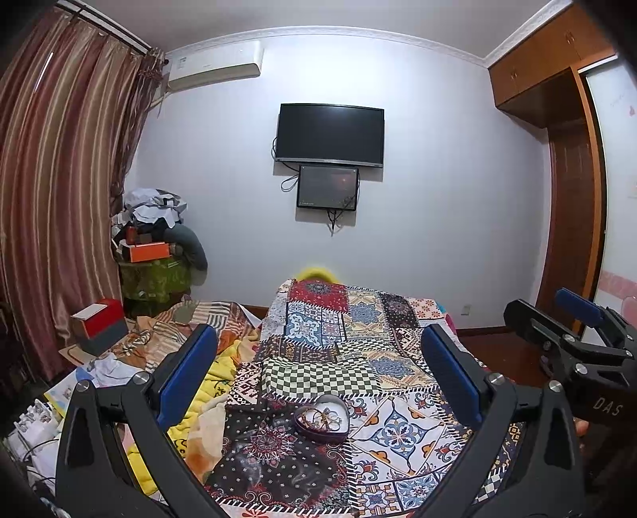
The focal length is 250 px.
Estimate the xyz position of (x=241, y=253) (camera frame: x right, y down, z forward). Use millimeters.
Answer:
(-575, -23, 1755)

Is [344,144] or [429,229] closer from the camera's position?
[344,144]

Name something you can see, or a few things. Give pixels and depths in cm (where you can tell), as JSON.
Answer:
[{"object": "patchwork bedspread", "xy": [357, 358], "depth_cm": 62.8}, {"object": "wooden wardrobe", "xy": [573, 199]}, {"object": "wall TV", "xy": [330, 134], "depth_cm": 151.1}, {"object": "dark heart-shaped box", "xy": [322, 418], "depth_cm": 37.1}, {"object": "cluttered green stand", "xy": [155, 274], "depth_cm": 133.5}, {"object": "red-and-grey box", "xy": [99, 327]}]

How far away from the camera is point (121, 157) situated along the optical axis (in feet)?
4.55

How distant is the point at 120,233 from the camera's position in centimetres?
133.2

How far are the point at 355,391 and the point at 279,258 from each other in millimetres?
1381

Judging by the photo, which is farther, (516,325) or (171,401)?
(516,325)

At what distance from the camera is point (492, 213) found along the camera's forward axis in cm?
161.7

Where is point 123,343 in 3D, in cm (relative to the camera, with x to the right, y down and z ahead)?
(-77.3, 34.1, 68.7)

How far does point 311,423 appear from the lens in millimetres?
354

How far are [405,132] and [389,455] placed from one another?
1.83 meters

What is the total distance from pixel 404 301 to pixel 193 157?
1778mm

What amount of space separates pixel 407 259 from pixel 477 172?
93.1 cm

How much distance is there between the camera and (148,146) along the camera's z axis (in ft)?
5.28

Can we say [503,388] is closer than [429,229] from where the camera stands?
Yes

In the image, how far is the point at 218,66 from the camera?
135.6cm

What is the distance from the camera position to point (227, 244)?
1743 millimetres

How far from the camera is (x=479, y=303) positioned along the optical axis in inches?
69.61
